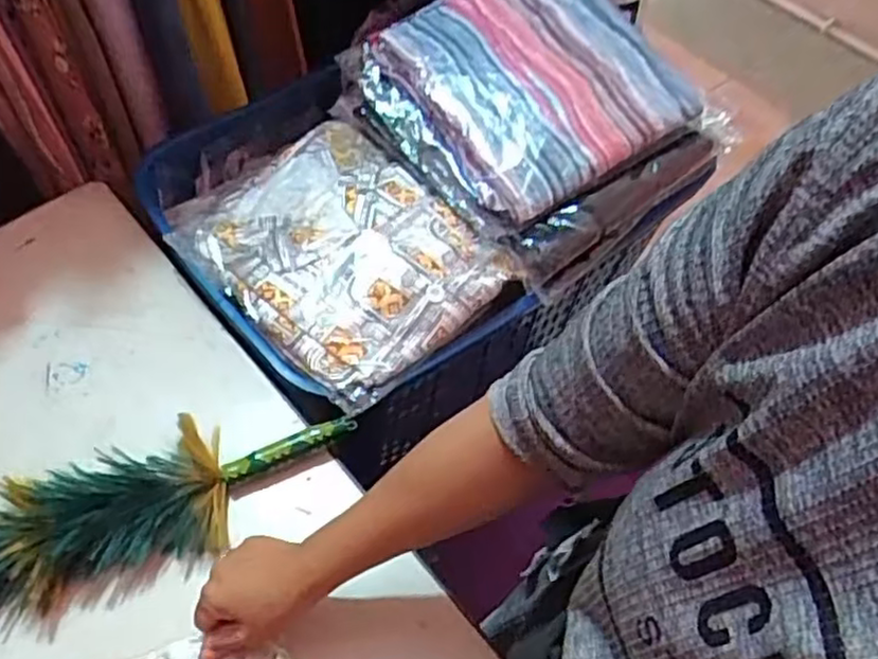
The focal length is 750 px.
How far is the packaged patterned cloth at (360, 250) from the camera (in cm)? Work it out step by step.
Edge pixels: (257, 162), (442, 346)
True span ≈ 26.3 cm
Span in the image = √((442 − 257)² + (346 − 162)²) = 261 px
Depth = focal length × true span / span in the image = 750 × 26.3 / 261 = 75.6 cm
